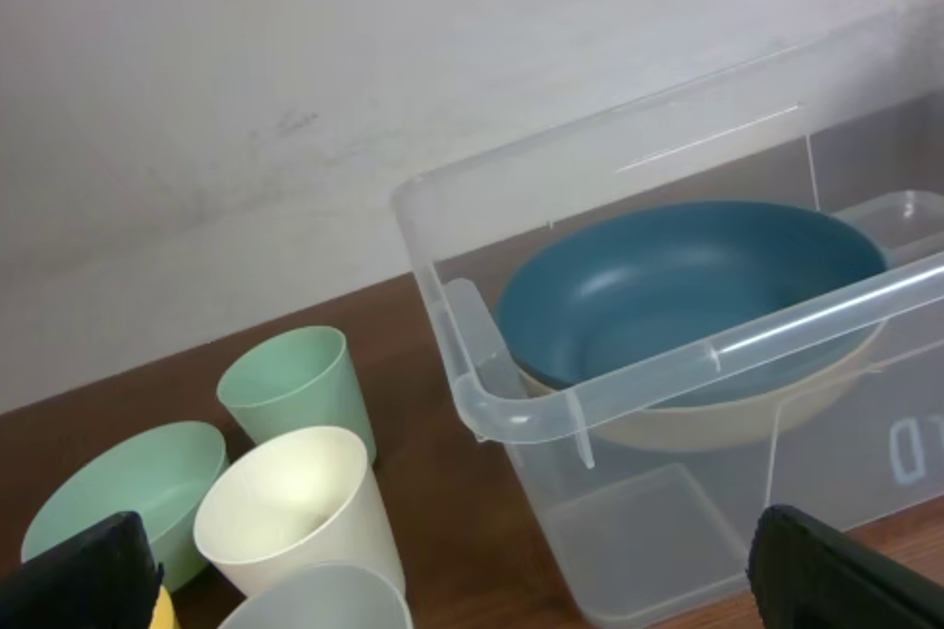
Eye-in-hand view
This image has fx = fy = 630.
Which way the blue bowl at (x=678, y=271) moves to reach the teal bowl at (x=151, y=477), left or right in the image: left.
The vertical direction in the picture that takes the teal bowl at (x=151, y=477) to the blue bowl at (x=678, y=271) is up.
